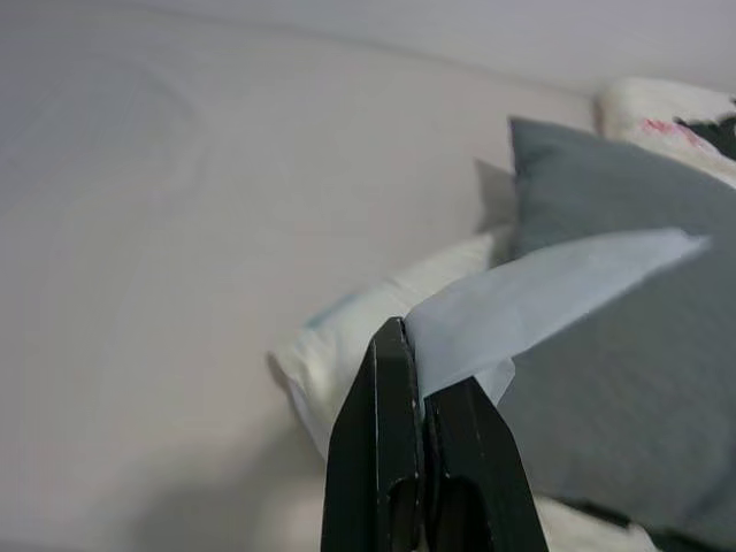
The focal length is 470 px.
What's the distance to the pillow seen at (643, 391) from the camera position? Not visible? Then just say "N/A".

259 millimeters

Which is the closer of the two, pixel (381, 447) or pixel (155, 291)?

Pixel (381, 447)

